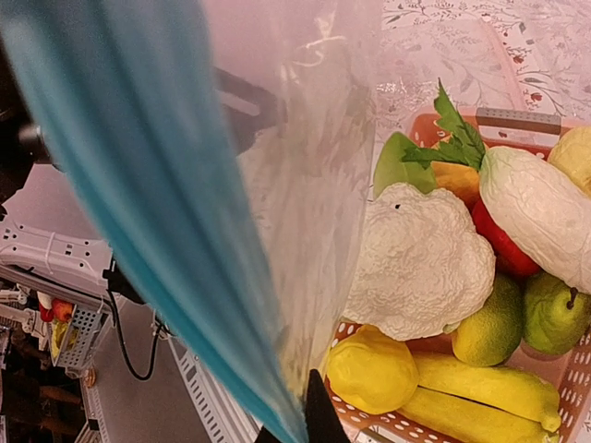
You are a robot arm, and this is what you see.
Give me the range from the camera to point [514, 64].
roughly 315 millimeters
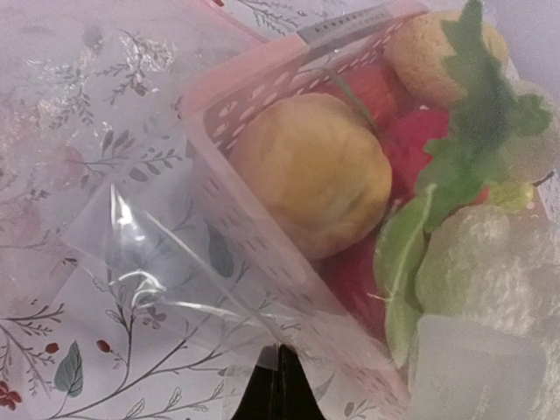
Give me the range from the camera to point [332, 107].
roughly 113 millimeters
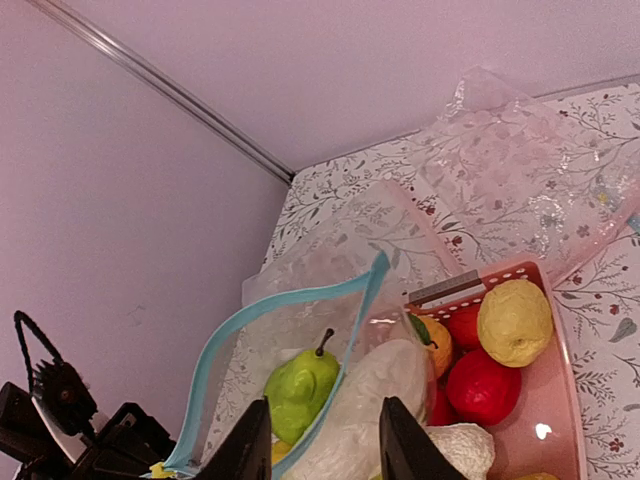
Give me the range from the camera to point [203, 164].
roughly 724 millimeters
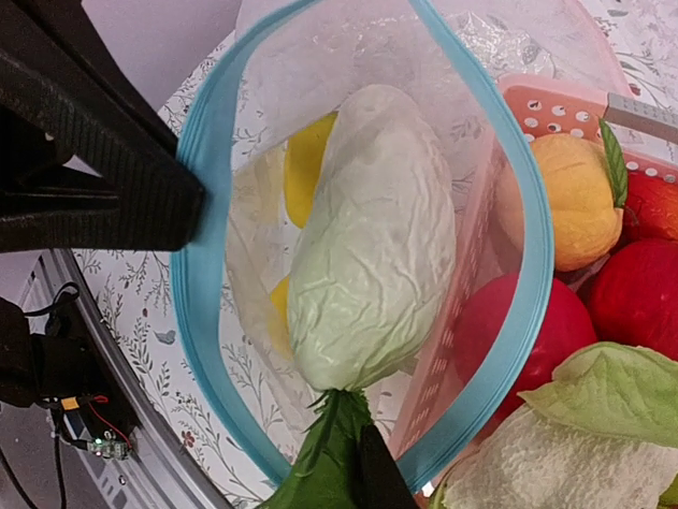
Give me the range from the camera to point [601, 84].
roughly 230 millimeters
